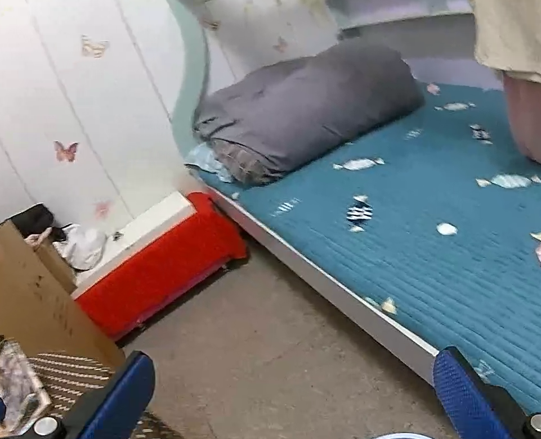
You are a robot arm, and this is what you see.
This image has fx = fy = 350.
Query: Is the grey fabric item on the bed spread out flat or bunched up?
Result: Bunched up
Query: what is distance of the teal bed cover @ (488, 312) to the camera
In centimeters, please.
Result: 48
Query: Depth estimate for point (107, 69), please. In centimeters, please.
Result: 143
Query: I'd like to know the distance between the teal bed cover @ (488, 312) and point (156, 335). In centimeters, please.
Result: 140
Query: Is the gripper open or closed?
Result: Open
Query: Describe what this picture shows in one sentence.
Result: A tilted view of a room with a bed in a patterned teal cover, a bundled grey item on top of it, a bare floor, and a low piece draped in red cloth by a white wall with butterfly decorations.
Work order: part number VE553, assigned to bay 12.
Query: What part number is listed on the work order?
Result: VE553
